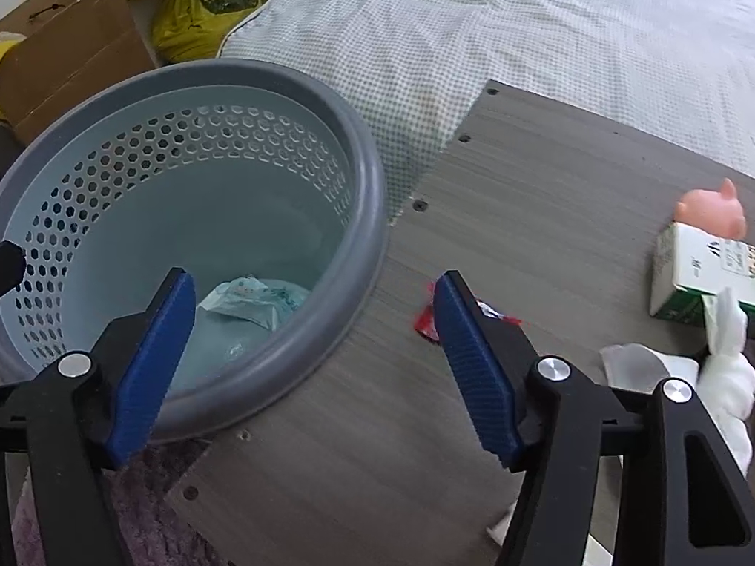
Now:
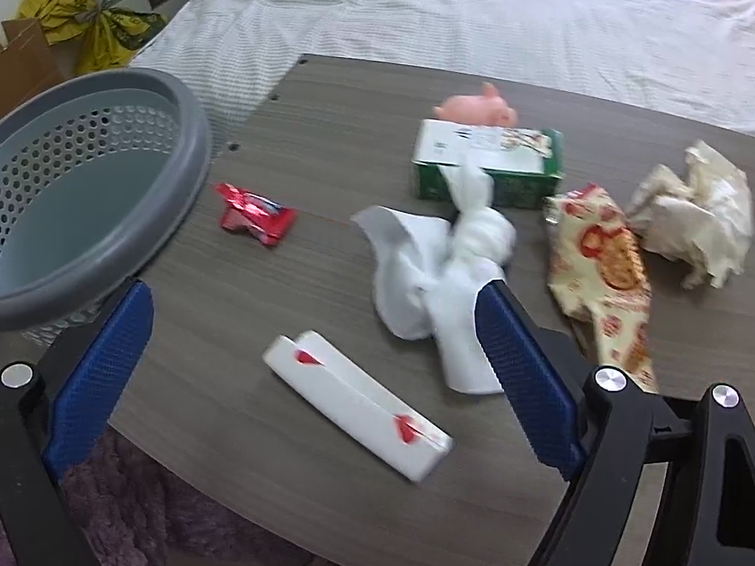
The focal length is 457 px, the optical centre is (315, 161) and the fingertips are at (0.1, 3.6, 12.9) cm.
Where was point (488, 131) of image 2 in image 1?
[735, 248]
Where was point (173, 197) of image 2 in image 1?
[358, 284]
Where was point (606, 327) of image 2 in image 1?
out of view
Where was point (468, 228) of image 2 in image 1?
[725, 382]
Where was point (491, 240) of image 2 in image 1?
[746, 399]
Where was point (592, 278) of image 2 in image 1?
out of view
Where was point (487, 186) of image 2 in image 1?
[744, 328]
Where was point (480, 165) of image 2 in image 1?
[738, 298]
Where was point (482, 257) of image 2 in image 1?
[735, 418]
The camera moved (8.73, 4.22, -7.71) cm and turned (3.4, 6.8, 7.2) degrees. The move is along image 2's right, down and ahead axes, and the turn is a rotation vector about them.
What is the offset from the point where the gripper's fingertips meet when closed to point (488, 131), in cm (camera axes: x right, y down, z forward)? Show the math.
In image 1: (735, 248)
Lens distortion: too large to triangulate
Depth by eye ≈ 24.0 cm
Right of the camera ≈ 9.6 cm
Down from the camera ≈ -1.7 cm
From the fingertips = (right, down, depth) − fingertips = (9.6, -1.7, 24.0) − (0.1, 3.6, 12.9) = (9.5, -5.3, 11.1) cm
Between the fingers? no
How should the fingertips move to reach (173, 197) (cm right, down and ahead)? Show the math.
In image 1: (358, 284)
Lens distortion: small
Corrected for the turn = (358, 284) rotated by (-3.4, -6.8, -7.2) degrees = (321, 310)
Disparity in x = 321 − 173 = 148 px
Pixels from centre = 321 − 315 = 6 px
Depth = (focal length × move right − pixels from centre × move ahead) ÷ disparity = (457 × 8.73 − 6 × (-7.71)) ÷ 148 = (3989.61 − (-46.26)) ÷ 148 = 4035.87 ÷ 148 = 27.3 cm
Right of the camera ≈ -8.8 cm
Down from the camera ≈ 2.2 cm
From the fingertips = (right, down, depth) − fingertips = (-8.8, 2.2, 27.3) − (0.1, 3.6, 12.9) = (-8.9, -1.4, 14.4) cm
Between the fingers? no
